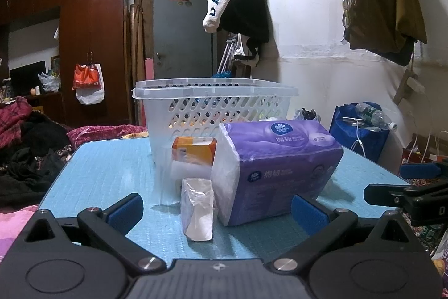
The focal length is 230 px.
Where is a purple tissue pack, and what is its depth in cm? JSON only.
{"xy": [276, 168], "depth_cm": 19.6}
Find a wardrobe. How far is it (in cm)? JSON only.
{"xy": [94, 26], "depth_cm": 197.8}
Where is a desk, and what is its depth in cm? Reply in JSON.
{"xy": [106, 168], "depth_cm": 36.0}
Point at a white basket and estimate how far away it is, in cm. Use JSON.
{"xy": [214, 106], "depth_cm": 35.1}
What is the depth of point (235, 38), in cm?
190.2
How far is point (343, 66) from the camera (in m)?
0.89
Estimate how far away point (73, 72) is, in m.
2.07
